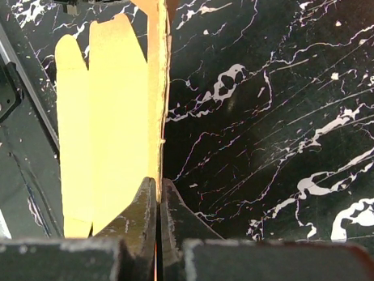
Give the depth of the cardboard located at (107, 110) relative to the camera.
Around 33.7 cm.
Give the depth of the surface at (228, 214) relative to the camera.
Around 31.1 cm.
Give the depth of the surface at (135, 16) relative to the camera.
Around 38.0 cm.
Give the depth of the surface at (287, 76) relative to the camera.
Around 30.7 cm.
